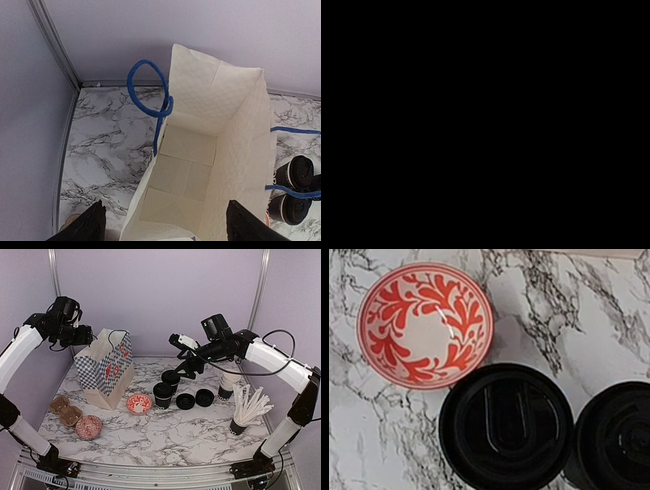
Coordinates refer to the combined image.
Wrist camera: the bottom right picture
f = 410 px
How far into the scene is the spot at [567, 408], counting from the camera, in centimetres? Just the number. 27.2
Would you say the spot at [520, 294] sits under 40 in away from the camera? yes
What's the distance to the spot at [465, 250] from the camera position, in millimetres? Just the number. 429
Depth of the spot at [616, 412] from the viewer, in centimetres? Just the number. 26.7
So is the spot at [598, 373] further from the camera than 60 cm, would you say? no
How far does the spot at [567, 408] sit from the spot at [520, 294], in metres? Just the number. 0.182
